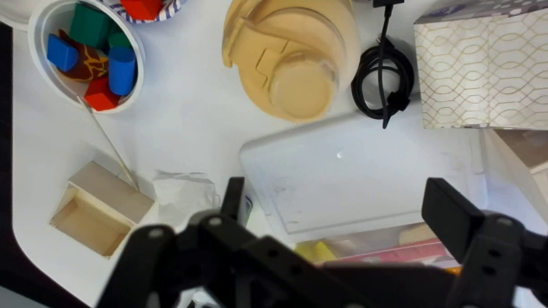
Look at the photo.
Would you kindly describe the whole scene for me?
A cluttered white surface is seen from above, with a white bowl of red, blue and green blocks at the upper left and a small open cardboard box below it. An orange-tan lidded item and a coiled black cable sit near the top, beside a white box with a gold wavy pattern on the right. A pale, translucent lid-like object lies in the middle, and dark gripper parts reach in from the bottom.

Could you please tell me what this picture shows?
It shows a white table seen from above, with a bowl of colourful blocks, an orange-tan lidded item, a coiled black cable, a patterned box and other small items, with black gripper fingers at the bottom.

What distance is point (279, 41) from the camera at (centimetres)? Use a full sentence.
Measured from the camera, point (279, 41) is 20.6 cm away.

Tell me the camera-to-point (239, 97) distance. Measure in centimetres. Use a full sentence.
In this image, the depth of point (239, 97) is roughly 47.7 cm.

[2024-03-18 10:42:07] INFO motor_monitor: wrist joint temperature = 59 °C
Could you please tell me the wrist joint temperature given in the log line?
59 °C

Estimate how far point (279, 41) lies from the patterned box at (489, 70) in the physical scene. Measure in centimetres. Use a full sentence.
A string stretched from the patterned box at (489, 70) to point (279, 41) would measure 20.1 cm.

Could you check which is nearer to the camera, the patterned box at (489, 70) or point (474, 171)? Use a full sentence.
Between the patterned box at (489, 70) and point (474, 171), the one that comes first in depth is the patterned box at (489, 70).

